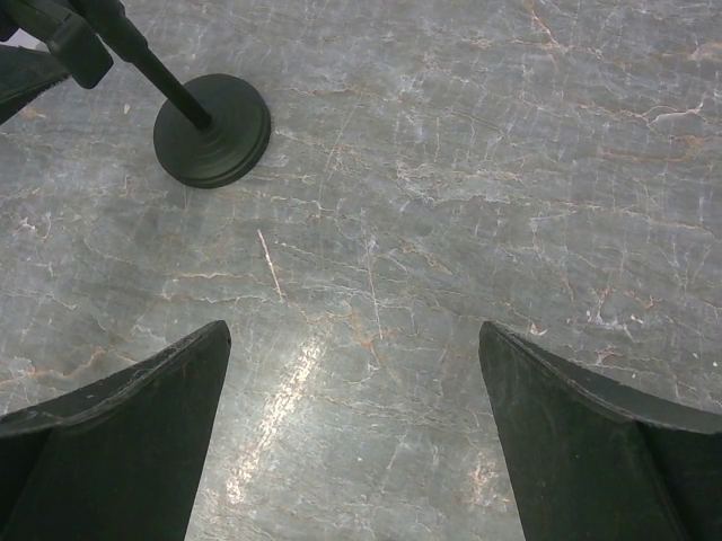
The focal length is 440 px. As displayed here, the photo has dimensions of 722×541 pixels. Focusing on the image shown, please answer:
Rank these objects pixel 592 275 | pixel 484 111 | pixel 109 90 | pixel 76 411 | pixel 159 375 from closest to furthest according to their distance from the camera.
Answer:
pixel 76 411
pixel 159 375
pixel 592 275
pixel 484 111
pixel 109 90

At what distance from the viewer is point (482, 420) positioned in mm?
326

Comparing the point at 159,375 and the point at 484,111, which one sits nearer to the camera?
the point at 159,375

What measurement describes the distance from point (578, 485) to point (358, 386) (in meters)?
0.27

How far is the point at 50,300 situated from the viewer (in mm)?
405

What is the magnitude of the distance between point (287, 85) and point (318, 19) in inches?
2.98

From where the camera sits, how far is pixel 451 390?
13.14 inches

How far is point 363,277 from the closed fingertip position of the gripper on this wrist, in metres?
0.22

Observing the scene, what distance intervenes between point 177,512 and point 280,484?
254mm

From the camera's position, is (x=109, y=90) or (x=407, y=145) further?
(x=109, y=90)

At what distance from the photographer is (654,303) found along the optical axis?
0.33m

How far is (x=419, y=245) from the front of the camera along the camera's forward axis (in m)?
0.36

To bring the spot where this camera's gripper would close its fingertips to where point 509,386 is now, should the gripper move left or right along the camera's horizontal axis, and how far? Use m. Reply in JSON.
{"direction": "right", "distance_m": 0.043}

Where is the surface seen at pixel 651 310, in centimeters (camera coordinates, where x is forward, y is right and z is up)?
(32.5, 21.7, -2.9)

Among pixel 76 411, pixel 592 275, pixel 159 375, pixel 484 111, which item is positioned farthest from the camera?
pixel 484 111

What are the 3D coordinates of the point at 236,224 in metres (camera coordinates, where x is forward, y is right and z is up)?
(0.392, -0.109, 0.041)

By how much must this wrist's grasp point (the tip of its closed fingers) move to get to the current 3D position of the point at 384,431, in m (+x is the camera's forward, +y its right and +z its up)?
(0.186, 0.021, -0.101)

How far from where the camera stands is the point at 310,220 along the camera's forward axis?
0.38 metres

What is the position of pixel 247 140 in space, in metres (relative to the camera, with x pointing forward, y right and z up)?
(0.391, -0.099, 0.116)

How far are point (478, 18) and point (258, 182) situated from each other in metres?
0.25

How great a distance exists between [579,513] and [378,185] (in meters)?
0.32

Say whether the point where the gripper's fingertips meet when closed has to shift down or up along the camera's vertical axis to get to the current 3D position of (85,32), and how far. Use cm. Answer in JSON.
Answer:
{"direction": "up", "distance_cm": 14.8}

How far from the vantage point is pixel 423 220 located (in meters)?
0.37

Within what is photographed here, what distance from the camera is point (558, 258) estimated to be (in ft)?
1.13

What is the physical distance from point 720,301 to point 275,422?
0.34 meters

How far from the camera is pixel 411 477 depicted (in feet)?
1.06
